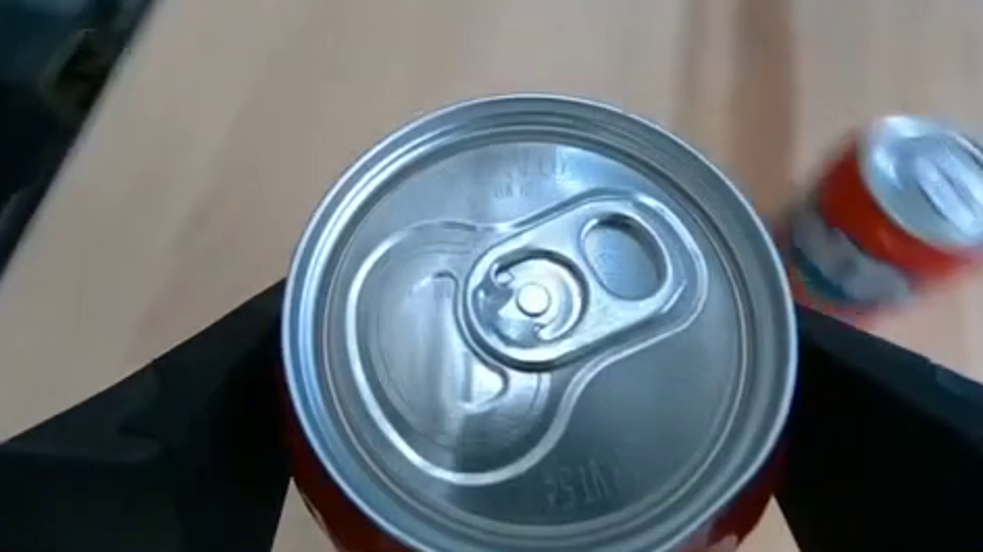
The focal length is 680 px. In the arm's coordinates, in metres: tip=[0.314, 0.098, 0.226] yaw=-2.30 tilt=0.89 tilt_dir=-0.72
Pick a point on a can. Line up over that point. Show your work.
Can: pixel (536, 338)
Going straight down, the gripper lands at: (533, 305)
Gap right in the picture ≈ -0.004 m
Gap up in the picture ≈ -0.017 m
Picture right, in the arm's axes = (cos(yaw), sin(yaw)) = (cos(-2.30), sin(-2.30)) = (-0.666, -0.746)
Picture up, in the arm's axes = (-sin(yaw), cos(yaw)) = (0.746, -0.666)
Move = gap right × picture right + gap up × picture up = -0.004 × (-0.666, -0.746) + (-0.017) × (0.746, -0.666) = (-0.010, 0.014) m
Goal = tip + move = (0.314, 0.098) + (-0.010, 0.014) = (0.304, 0.112) m
Length of the move = √((-0.010)² + 0.014²) = 0.017 m
Lined up to begin with (within 0.02 m)? 0.017 < 0.02, so yes
